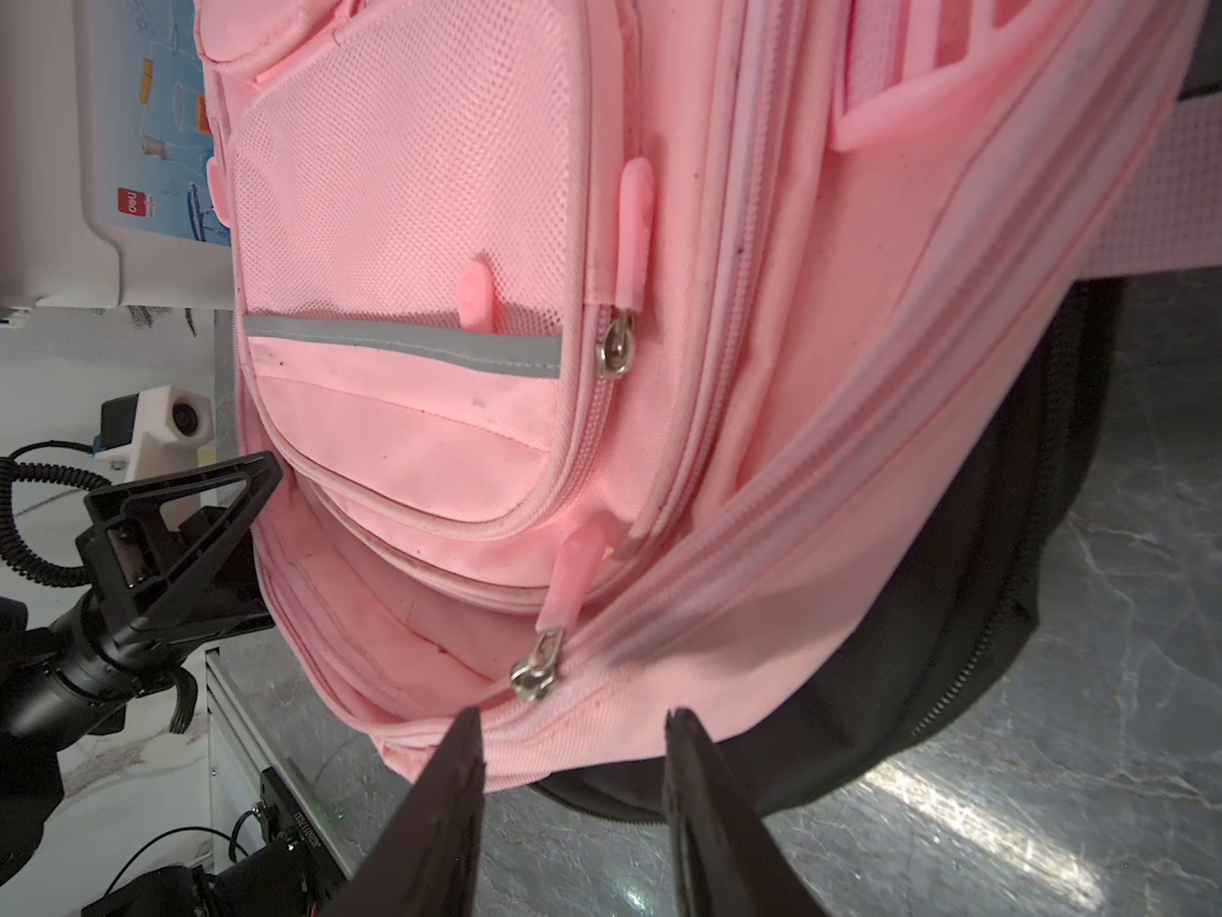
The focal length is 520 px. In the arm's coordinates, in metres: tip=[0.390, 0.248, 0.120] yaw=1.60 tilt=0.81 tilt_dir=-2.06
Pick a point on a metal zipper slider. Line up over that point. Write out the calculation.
Metal zipper slider: pixel (533, 675)
Where the gripper would land: (636, 693)
Error right in the picture ≈ -0.018 m
Error up in the picture ≈ 0.003 m
Picture right, in the arm's axes = (cos(yaw), sin(yaw)) = (cos(1.60), sin(1.60)) = (-0.029, 1.000)
Picture up, in the arm's axes = (-sin(yaw), cos(yaw)) = (-1.000, -0.029)
Move = error right × picture right + error up × picture up = -0.018 × (-0.029, 1.000) + 0.003 × (-1.000, -0.029) = (-0.002, -0.018) m
Target = tip + move = (0.390, 0.248) + (-0.002, -0.018) = (0.388, 0.230) m
Length of the move = √((-0.002)² + (-0.018)²) = 0.018 m
Lined up before moving (within 0.02 m)? 0.018 < 0.02, so yes
